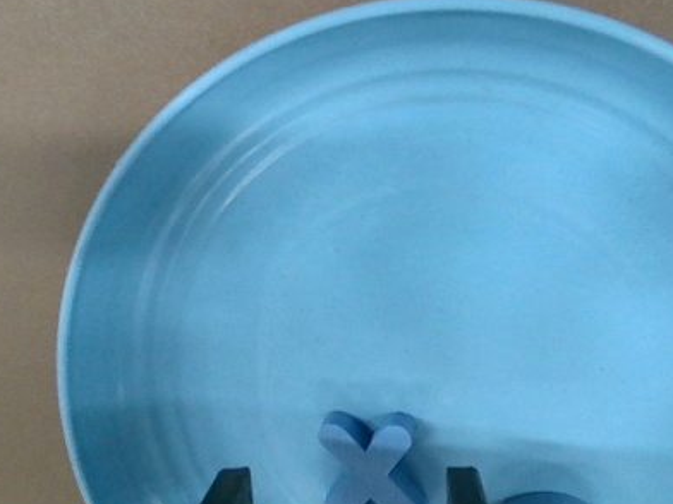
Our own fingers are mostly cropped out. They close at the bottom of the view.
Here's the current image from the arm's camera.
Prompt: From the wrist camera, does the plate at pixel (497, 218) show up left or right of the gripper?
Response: right

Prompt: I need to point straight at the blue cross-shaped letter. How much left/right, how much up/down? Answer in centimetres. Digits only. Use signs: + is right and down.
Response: +0.5, -0.2

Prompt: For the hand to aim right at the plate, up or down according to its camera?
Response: up

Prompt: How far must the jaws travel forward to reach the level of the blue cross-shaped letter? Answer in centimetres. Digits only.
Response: 2.0

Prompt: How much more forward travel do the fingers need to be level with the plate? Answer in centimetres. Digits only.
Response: 1.4

